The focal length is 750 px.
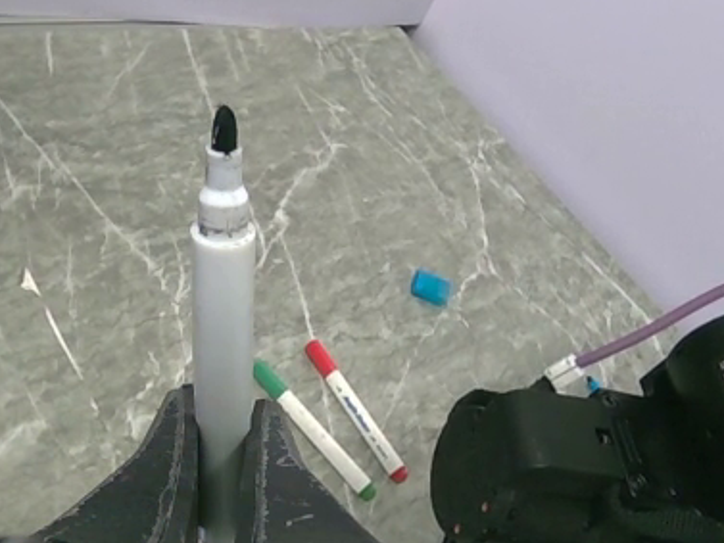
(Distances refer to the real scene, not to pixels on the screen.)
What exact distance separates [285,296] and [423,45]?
574mm

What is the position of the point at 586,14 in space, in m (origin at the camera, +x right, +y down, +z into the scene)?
(0.244, -0.282, 0.883)

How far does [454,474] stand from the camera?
32.0cm

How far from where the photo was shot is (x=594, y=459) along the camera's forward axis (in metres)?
0.30

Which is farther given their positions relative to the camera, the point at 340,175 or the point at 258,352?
the point at 340,175

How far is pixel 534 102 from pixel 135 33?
475 millimetres

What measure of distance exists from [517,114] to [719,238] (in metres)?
0.28

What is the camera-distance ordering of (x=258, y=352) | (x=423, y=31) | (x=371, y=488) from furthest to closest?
(x=423, y=31) → (x=258, y=352) → (x=371, y=488)

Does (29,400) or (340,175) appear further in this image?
(340,175)

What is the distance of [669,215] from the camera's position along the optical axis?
856 mm

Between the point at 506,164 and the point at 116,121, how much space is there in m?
0.45

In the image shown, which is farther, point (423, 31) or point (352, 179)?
point (423, 31)

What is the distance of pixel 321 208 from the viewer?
69.4 centimetres

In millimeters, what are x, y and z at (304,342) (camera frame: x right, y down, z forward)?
(-45, 55, 578)

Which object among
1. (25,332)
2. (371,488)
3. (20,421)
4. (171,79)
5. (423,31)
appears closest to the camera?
(20,421)

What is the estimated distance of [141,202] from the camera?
60.1 cm

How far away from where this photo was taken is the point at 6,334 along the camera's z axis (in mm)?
467

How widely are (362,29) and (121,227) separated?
1.662 feet

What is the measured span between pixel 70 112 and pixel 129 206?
0.12 m

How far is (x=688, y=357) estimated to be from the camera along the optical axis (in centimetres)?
31.8

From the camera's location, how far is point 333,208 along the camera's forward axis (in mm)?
701

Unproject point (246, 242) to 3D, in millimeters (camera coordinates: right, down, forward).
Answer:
(-16, -4, 102)

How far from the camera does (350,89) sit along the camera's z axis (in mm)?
856
